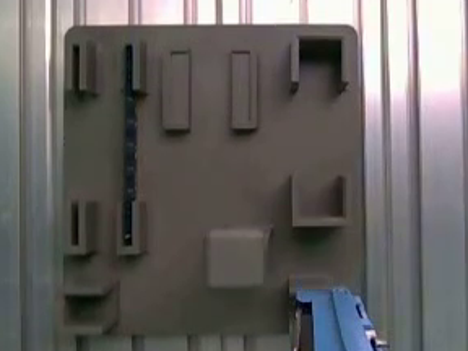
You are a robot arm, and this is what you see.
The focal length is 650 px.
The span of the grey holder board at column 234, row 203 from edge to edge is 20.8 centimetres.
